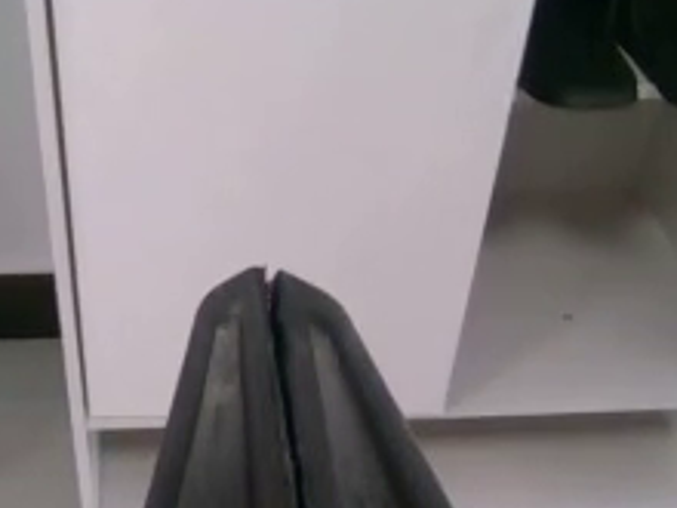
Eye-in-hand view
> distance from camera to the spot at 149,346, in m? Leave out the unit.
0.650
> Assess if the spot at 515,183 is at a larger distance from the camera than the spot at 496,23. True or false?
True.
> what is distance of the spot at 333,257 to the camera
Answer in m. Leave out the unit.
0.635
> Find the depth of the spot at 509,463. Answer in m. Leave out the unit.
0.867
> Based on this photo, what's the distance between the spot at 515,183 and the spot at 496,23, in m? Leave out the unit.
0.399
> Camera distance of the spot at 180,140, in m? Leave out the unit.
0.568
